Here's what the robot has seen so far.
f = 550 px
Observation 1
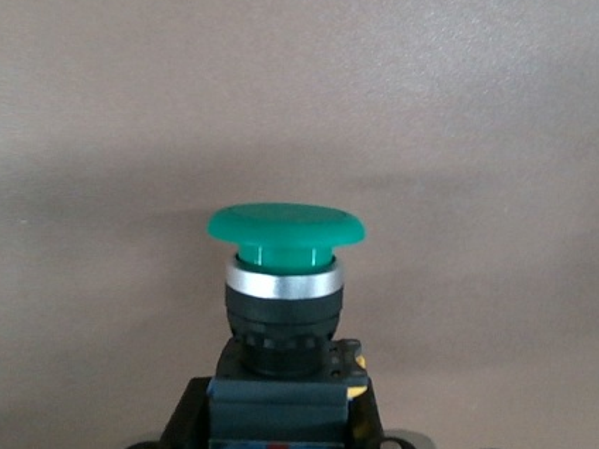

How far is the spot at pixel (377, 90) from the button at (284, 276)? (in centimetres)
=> 9.7 cm
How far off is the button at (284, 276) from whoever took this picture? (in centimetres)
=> 12.6 cm
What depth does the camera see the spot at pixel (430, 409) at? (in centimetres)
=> 22.2 cm
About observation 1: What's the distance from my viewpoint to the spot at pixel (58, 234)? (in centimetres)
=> 20.5 cm
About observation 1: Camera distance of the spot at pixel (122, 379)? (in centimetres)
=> 21.7 cm
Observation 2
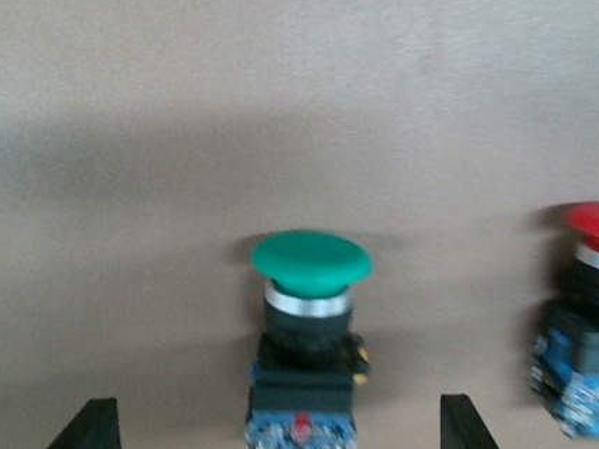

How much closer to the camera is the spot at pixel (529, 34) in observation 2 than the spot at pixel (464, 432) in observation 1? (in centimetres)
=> 4.5 cm
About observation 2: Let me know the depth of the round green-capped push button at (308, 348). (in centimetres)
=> 17.8 cm
